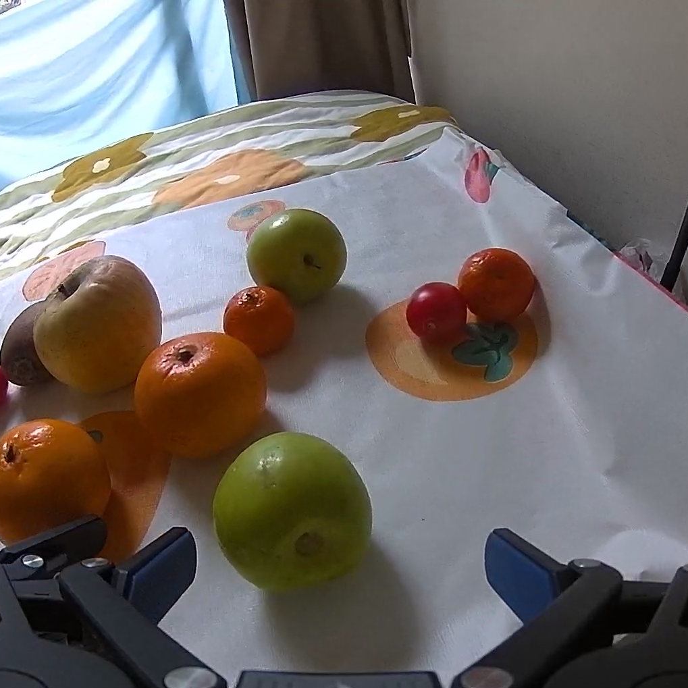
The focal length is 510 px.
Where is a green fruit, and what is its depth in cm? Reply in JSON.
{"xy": [294, 501], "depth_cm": 14.9}
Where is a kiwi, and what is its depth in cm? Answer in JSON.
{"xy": [19, 360], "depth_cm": 25.0}
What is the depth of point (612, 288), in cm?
19.0
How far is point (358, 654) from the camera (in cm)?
15.7
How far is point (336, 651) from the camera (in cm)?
15.9
